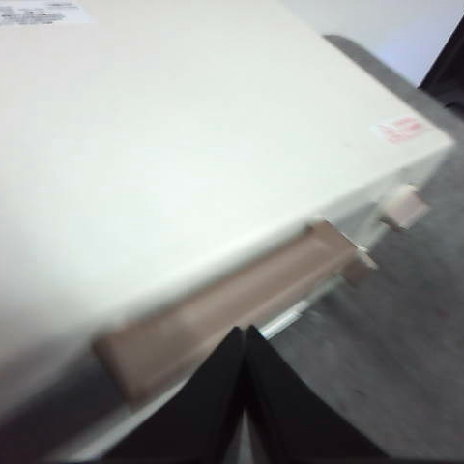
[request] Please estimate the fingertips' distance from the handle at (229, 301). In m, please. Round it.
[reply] ~0.06m.
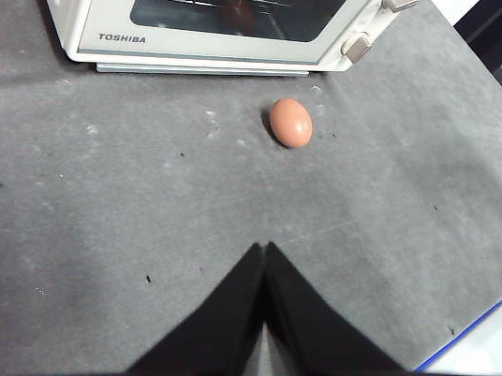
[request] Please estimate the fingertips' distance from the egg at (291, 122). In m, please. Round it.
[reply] ~0.34m.
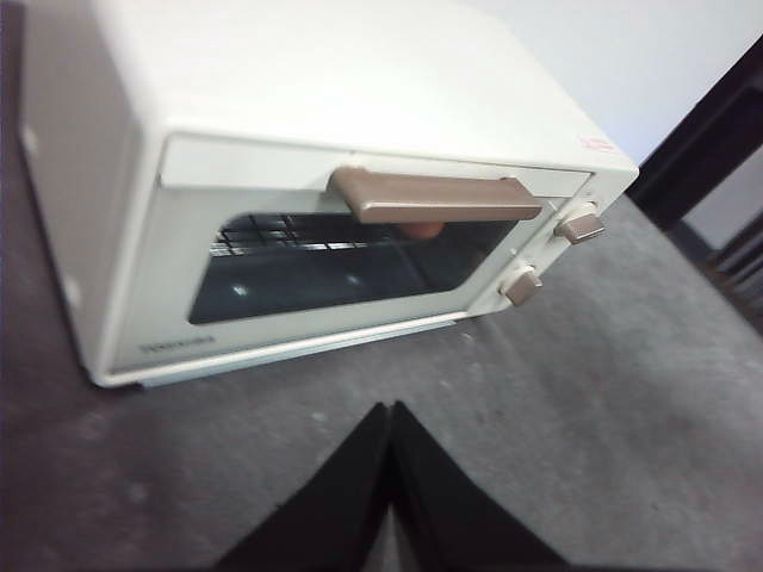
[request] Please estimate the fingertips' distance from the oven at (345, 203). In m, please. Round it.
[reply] ~0.14m.
